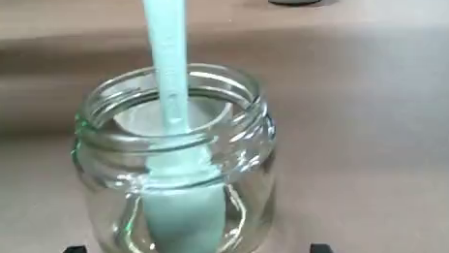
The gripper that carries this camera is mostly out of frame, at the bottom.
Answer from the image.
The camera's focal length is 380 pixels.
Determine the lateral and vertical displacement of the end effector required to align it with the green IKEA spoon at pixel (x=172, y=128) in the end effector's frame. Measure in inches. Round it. 1 in left, 2 in up
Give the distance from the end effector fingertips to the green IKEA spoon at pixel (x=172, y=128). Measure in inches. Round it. 2 in
